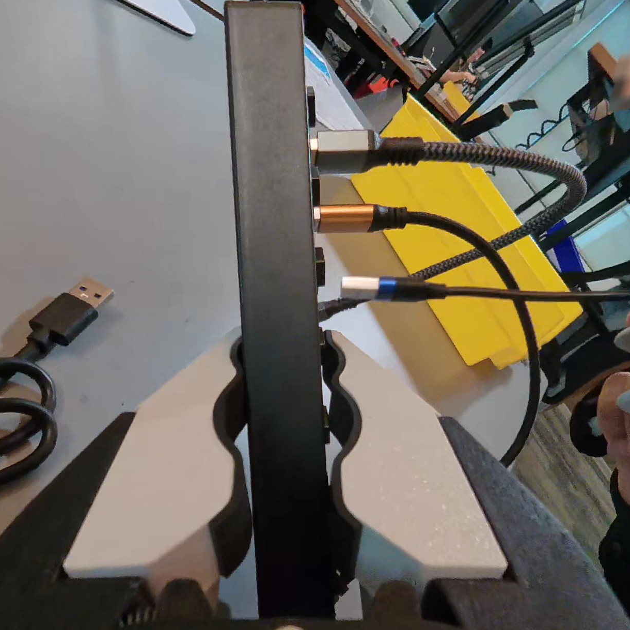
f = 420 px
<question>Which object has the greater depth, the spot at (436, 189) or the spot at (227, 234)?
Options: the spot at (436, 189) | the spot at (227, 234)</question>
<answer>the spot at (436, 189)</answer>
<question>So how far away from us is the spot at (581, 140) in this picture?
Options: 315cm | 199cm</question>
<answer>199cm</answer>
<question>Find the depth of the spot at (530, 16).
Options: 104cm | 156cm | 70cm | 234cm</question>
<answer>156cm</answer>
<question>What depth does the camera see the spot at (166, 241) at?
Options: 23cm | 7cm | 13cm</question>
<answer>23cm</answer>
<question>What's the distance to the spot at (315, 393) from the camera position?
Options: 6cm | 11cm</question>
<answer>11cm</answer>
